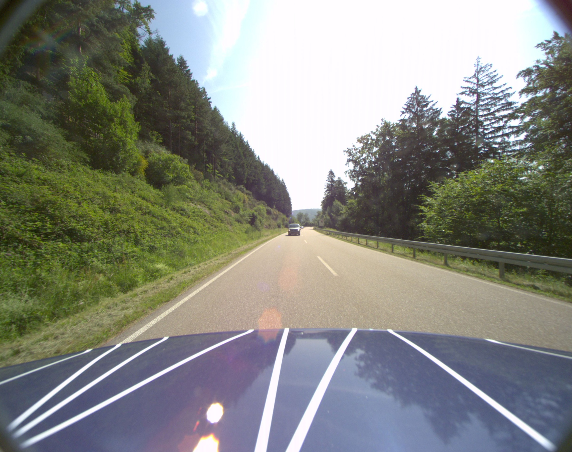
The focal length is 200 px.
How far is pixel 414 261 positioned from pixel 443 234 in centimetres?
592

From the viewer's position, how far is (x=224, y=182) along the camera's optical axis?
166ft

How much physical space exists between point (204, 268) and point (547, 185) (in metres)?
17.3

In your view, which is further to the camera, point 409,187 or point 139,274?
point 409,187

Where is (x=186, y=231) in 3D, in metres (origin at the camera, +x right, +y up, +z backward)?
(-6.76, -0.22, -13.45)

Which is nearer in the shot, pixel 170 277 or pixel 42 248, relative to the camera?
pixel 42 248

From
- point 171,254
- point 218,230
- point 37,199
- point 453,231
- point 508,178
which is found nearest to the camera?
point 37,199

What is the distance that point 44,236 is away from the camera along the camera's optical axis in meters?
5.89

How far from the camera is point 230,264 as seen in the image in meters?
9.22

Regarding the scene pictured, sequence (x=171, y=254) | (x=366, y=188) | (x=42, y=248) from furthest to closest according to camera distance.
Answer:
(x=366, y=188)
(x=171, y=254)
(x=42, y=248)

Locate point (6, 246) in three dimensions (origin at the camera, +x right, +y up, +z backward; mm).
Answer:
(-7206, -473, -5157)

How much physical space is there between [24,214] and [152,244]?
13.0ft

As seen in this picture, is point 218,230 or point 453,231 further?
point 218,230

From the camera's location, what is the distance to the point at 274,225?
6756 centimetres

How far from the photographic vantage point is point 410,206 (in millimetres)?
41235

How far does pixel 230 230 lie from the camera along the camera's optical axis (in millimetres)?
22217

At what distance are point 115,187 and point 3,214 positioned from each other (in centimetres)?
668

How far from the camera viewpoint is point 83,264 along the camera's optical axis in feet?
19.4

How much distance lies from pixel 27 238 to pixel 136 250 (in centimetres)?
304

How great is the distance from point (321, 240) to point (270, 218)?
48419 millimetres

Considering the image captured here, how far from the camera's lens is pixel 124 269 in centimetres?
679

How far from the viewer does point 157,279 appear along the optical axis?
738cm

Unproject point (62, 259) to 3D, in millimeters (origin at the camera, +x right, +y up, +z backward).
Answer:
(-6353, -890, -5668)
